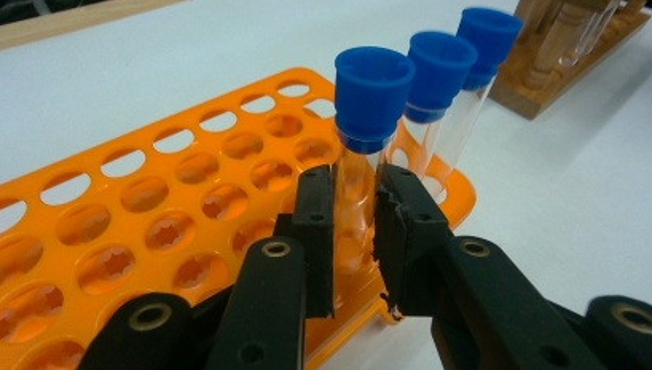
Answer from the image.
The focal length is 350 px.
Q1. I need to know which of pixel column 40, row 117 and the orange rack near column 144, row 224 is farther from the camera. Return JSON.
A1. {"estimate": "pixel column 40, row 117"}

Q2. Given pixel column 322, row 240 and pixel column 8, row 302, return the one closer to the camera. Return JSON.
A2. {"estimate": "pixel column 322, row 240"}

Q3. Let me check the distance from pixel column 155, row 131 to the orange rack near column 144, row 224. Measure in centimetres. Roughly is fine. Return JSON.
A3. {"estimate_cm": 5}

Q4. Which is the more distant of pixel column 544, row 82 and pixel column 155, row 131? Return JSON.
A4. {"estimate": "pixel column 544, row 82"}

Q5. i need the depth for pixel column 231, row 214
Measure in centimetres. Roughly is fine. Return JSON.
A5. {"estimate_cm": 14}

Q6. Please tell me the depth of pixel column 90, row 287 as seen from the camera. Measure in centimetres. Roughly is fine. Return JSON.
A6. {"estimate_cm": 11}

